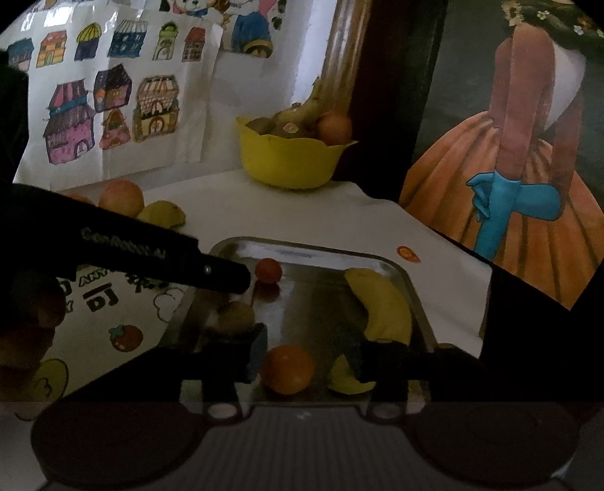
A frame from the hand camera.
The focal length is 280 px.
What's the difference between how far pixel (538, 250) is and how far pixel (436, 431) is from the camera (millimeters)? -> 475 millimetres
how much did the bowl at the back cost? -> can't tell from the photo
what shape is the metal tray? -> it's a rectangle with rounded corners.
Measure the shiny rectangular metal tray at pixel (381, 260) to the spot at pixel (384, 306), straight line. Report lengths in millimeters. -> 100 millimetres
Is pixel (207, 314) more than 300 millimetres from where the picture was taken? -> no
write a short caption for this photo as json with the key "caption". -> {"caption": "a gripper over a metal tray of fruit, with a painting and drawings of houses behind"}
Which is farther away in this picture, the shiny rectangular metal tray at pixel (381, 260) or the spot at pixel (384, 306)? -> the shiny rectangular metal tray
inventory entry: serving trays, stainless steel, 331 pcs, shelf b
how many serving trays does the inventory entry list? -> the entry lists 331 pcs.
